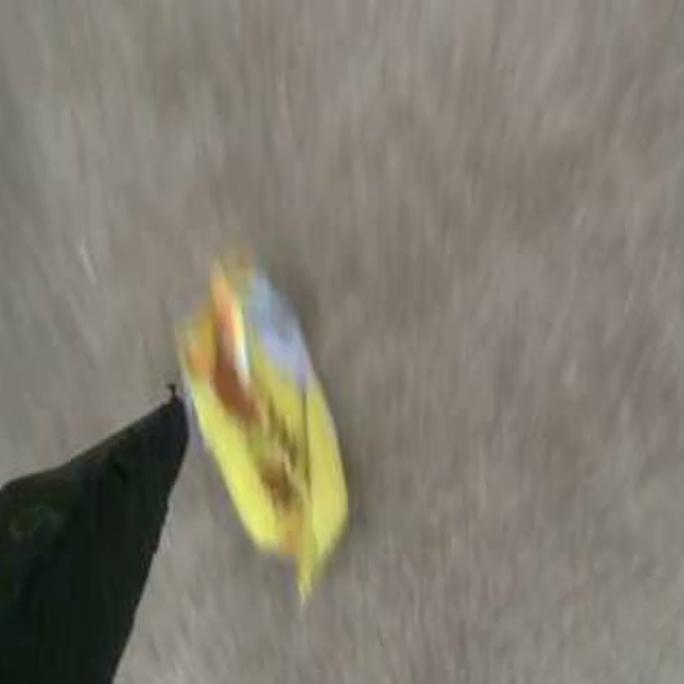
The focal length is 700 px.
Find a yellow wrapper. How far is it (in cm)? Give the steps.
Location: (267, 429)
Endpoints: (206, 449), (328, 404)
Size in the image = sqrt((328 - 206)^2 + (449 - 404)^2) = 130 px
Physical size: about 4.9 cm
Distance = focal length * physical size / size in the image = 700 * 4.9 / 130 = 26.4 cm
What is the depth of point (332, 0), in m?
0.295
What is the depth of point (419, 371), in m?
0.267
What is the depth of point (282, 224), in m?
0.292
